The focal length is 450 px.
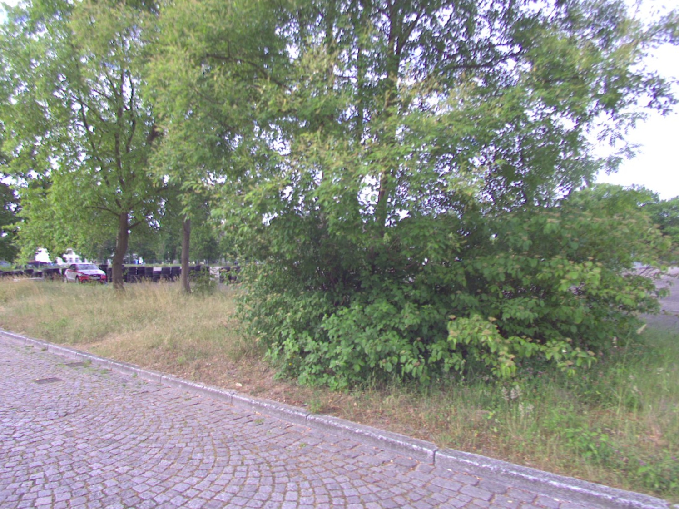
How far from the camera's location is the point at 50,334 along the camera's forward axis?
334 inches

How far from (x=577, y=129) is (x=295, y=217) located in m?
3.34

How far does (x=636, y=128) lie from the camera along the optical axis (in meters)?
8.00

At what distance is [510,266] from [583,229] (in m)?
0.82

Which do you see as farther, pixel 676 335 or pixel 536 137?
pixel 676 335

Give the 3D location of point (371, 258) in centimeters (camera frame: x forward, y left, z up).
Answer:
(579, -39, -5)

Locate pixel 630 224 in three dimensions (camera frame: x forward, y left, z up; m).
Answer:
(5.05, -3.01, 0.30)

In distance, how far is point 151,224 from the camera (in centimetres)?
1614

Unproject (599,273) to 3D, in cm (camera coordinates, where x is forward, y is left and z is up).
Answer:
(450, -241, -17)

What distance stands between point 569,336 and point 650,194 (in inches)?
159

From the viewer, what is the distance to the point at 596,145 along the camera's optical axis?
547 centimetres

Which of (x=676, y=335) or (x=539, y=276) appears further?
(x=676, y=335)

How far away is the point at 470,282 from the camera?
229 inches

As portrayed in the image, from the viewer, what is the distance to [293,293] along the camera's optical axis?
22.3ft

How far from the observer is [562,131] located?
18.8 ft

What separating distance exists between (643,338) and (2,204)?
26.4m

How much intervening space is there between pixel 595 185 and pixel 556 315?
1.67 metres

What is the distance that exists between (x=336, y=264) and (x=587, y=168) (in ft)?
10.5

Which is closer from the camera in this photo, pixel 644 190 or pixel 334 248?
pixel 334 248

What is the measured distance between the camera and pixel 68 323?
913 cm

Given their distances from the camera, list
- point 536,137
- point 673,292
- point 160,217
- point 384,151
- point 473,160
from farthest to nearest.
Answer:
point 160,217
point 673,292
point 536,137
point 473,160
point 384,151

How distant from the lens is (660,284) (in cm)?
551

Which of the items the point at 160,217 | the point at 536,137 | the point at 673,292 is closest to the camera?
the point at 536,137
